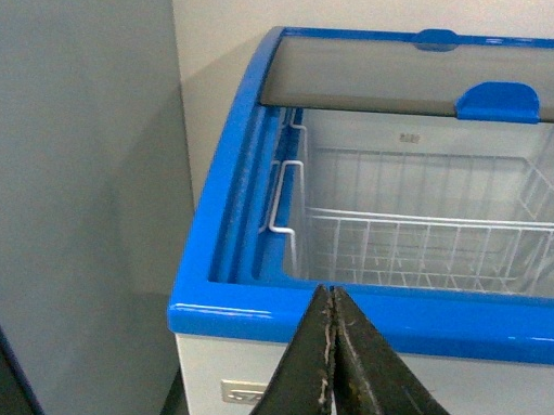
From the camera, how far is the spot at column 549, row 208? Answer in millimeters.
approximately 657 mm

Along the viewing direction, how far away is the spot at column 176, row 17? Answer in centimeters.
approximately 77 cm

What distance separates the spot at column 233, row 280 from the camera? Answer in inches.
approximately 10 in

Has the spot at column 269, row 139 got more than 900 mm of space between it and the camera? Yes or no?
no

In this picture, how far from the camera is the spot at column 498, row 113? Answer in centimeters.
approximately 39 cm

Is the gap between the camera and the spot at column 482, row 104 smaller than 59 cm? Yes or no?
yes

